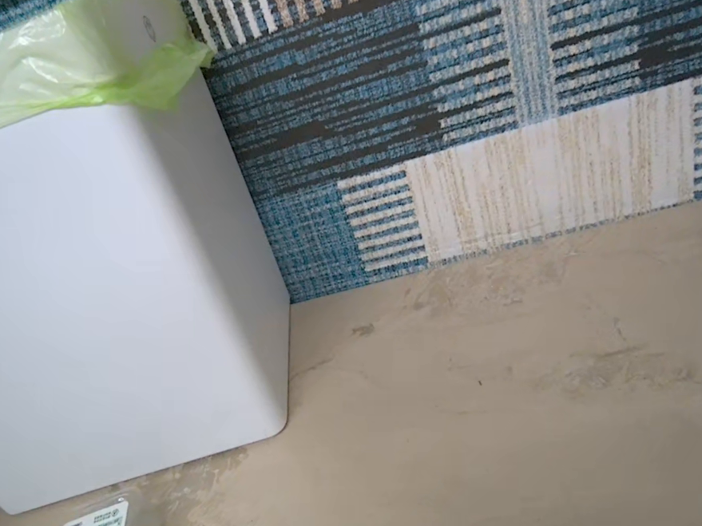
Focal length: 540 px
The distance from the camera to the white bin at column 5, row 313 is 349 millimetres.
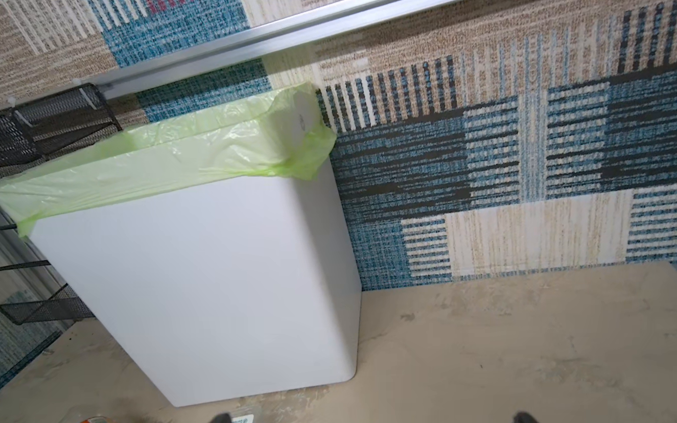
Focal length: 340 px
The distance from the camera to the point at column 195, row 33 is 497 millimetres.
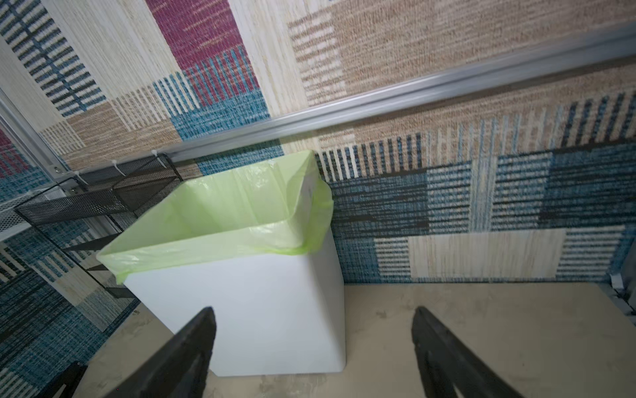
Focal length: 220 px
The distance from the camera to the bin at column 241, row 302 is 305 millimetres.
